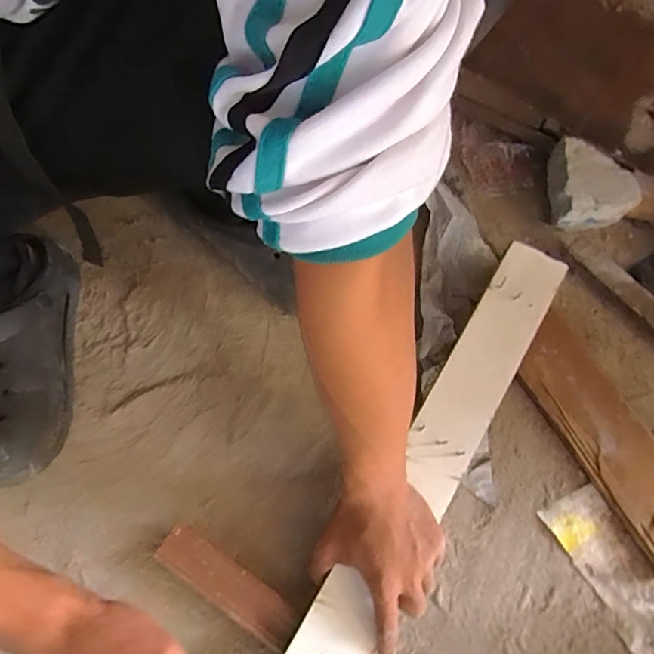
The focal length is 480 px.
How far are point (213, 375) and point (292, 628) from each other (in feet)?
0.870

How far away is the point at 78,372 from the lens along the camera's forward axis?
0.524 m

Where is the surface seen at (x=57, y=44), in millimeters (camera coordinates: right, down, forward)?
(-164, -170, 293)

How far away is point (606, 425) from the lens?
1.692ft

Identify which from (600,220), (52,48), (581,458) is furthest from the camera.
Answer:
(600,220)

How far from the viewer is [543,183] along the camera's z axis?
627 millimetres

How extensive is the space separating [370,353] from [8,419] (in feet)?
1.215

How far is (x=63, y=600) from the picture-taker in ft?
0.826

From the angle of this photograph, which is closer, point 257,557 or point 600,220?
point 257,557

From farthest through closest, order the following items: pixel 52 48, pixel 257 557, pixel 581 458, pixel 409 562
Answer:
pixel 581 458 → pixel 257 557 → pixel 409 562 → pixel 52 48

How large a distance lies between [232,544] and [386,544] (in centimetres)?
15.9

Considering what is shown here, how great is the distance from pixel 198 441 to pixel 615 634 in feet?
1.505

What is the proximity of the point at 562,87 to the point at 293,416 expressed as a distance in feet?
1.676

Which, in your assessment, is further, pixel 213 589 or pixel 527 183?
pixel 527 183

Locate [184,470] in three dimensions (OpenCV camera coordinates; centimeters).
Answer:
(-15.0, 15.1, 48.7)

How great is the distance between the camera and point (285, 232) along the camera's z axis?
21.5cm

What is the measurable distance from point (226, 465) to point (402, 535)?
196mm

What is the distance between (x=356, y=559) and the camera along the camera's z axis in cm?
40.6

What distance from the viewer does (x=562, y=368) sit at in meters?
0.535

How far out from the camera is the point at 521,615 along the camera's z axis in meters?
0.461

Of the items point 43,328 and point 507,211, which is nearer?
point 43,328

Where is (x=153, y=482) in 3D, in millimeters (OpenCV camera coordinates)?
(-180, 163, 482)

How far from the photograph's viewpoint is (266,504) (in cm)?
48.0
